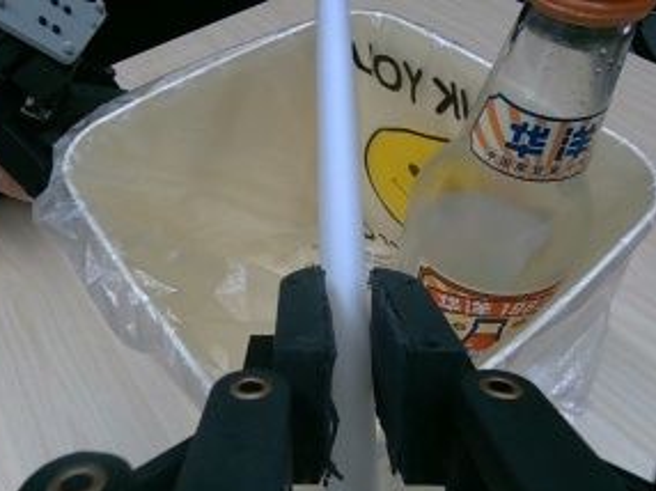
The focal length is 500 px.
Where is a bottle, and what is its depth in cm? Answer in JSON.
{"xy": [498, 209], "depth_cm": 15.0}
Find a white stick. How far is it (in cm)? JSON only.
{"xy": [342, 244], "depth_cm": 11.0}
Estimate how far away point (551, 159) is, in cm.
13.5
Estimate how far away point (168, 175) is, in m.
0.212
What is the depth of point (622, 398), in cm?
26.0
